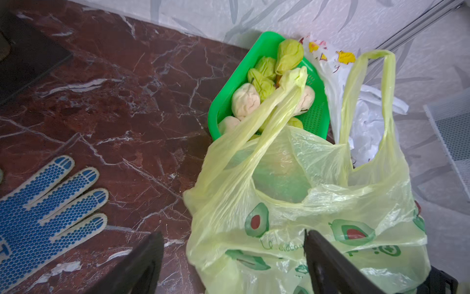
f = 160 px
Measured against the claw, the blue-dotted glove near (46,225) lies left.
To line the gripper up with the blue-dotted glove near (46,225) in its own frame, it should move 10.5 in to the left and 4.4 in down.
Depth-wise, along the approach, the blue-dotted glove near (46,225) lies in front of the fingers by 3.9 in.
